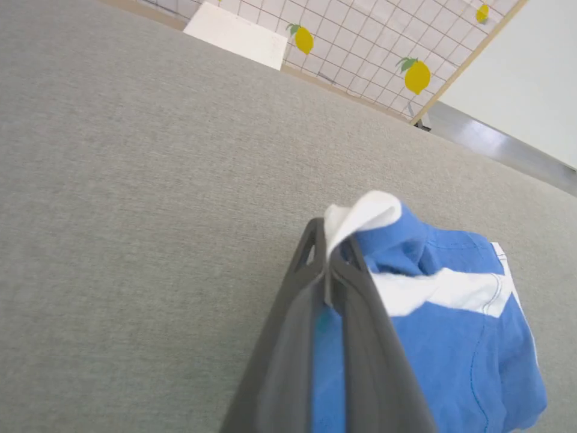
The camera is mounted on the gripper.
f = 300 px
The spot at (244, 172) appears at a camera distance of 23.7 cm.
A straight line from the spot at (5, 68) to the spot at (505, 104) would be 130.3 cm long.
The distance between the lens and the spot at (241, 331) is 18.4 cm.
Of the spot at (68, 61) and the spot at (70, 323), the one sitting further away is the spot at (68, 61).
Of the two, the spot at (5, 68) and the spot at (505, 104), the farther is the spot at (505, 104).
